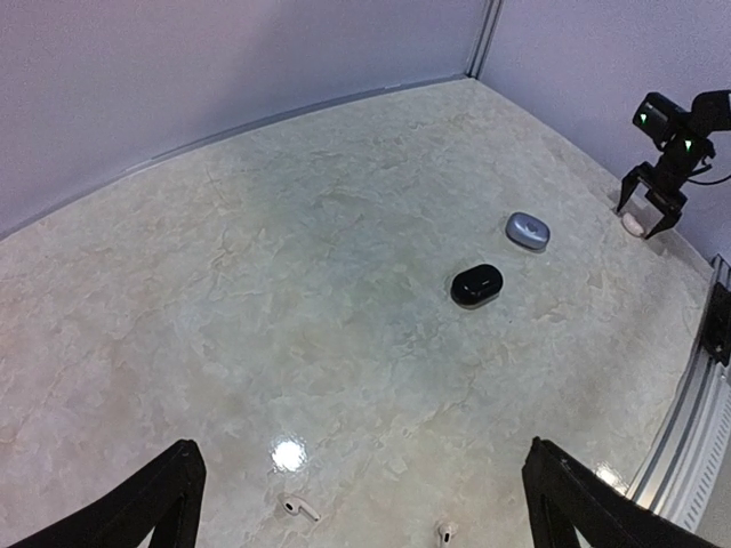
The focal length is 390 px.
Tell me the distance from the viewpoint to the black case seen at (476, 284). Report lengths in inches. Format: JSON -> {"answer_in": 16.4}
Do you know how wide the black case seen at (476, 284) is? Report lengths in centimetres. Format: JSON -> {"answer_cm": 4.4}
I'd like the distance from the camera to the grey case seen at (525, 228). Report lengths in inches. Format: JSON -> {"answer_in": 19.1}
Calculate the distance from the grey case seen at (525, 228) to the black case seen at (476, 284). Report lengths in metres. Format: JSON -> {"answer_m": 0.133}
